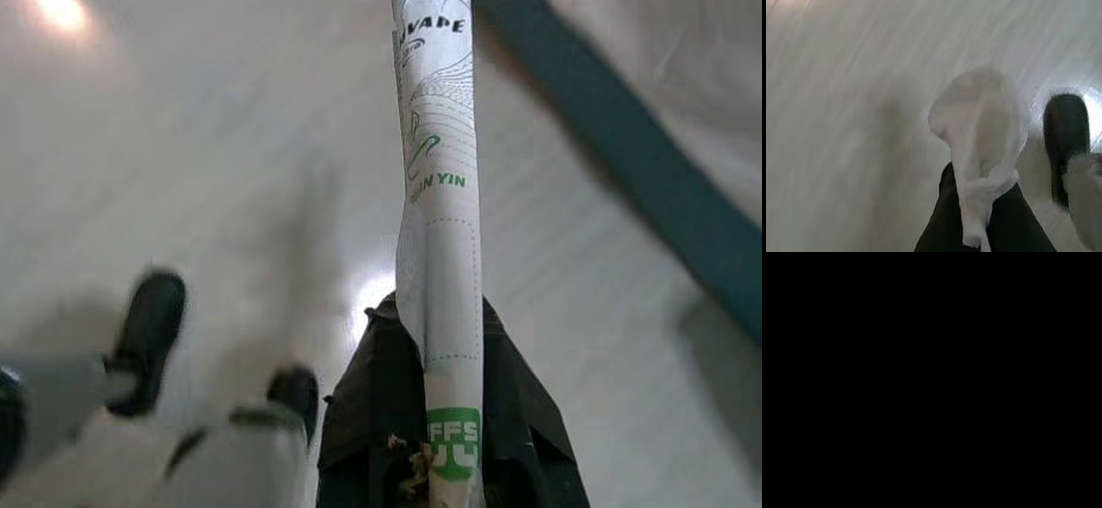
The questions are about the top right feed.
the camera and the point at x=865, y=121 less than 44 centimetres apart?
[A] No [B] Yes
A

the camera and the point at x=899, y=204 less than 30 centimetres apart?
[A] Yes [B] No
B

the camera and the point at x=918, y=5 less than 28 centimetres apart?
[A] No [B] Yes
A

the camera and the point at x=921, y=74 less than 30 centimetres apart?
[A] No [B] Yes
A

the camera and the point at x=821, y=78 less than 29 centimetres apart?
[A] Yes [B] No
B

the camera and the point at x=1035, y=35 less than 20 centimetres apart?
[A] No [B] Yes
A

